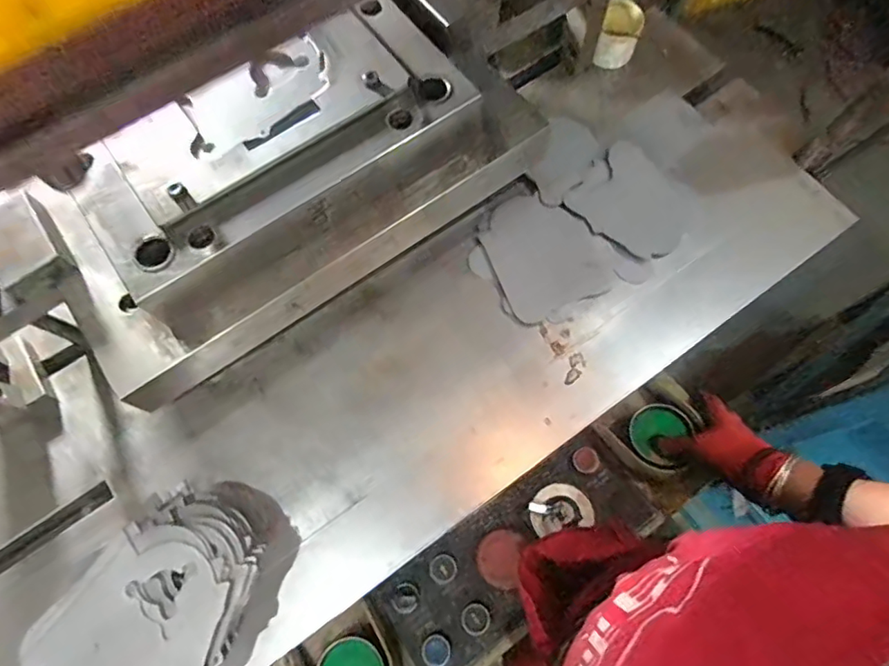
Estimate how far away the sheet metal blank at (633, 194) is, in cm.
64.3
